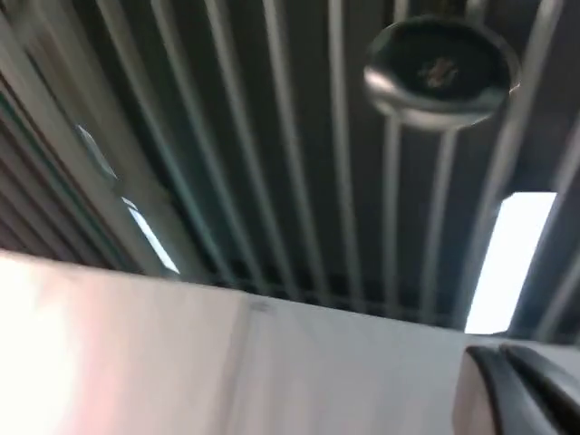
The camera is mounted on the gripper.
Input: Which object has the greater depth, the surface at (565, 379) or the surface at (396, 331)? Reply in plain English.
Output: The surface at (396, 331) is further.
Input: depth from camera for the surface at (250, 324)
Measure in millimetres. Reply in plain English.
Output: Close to 926 millimetres.
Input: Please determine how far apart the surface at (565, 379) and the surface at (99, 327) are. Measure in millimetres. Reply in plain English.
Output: Around 932 millimetres.
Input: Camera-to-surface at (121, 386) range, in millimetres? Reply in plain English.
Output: 898 millimetres, roughly.
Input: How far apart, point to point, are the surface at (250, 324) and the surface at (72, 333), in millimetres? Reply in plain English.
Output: About 303 millimetres, straight-line.
